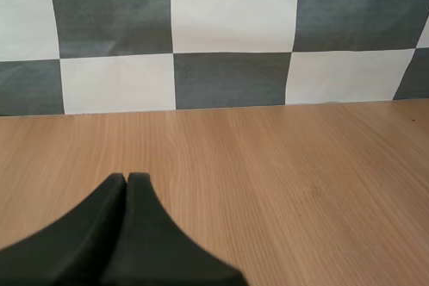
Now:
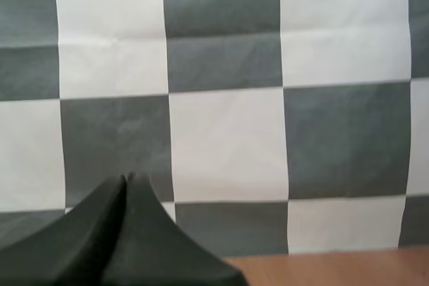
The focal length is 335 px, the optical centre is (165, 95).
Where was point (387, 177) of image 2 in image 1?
[401, 29]
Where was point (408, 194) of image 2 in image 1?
[419, 46]
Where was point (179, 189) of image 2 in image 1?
[178, 41]
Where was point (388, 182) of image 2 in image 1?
[401, 33]
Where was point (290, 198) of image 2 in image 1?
[294, 50]
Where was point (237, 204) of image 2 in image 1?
[238, 55]
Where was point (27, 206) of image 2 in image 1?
[20, 56]
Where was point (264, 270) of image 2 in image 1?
[260, 117]
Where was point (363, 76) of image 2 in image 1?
out of view
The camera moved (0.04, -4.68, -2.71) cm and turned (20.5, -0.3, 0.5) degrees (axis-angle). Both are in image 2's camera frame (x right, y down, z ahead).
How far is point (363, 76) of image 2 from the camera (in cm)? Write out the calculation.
Same point in image 1: out of view, so can't triangulate
Depth by eye ≈ 44.2 cm
